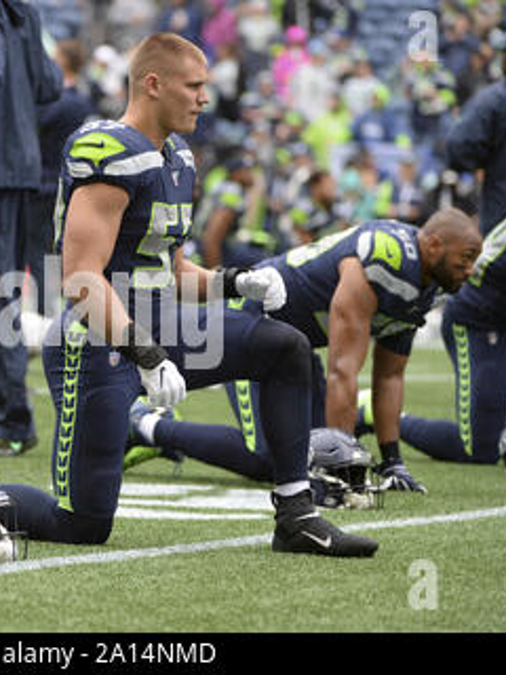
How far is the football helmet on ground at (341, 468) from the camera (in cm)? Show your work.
Edges: (337, 429), (337, 508)
Real span ≈ 27.6 cm
Span in the image = 508 − 429 = 79 px
Focal length ≈ 3120 px
Distance from the camera = focal length × real span ÷ span in the image = 3120 × 27.6 ÷ 79 = 1090.0 cm
